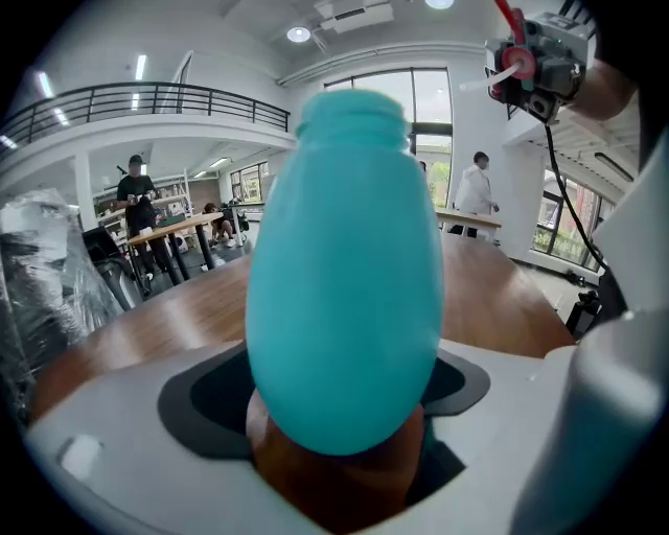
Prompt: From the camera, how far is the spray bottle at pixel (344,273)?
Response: 5.4 centimeters

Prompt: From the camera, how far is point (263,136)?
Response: 325.5 centimeters

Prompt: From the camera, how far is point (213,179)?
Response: 480.8 centimeters

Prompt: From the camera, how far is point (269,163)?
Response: 479.1 centimeters

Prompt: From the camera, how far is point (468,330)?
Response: 12.9 centimeters

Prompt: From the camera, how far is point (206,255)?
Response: 132.9 centimeters

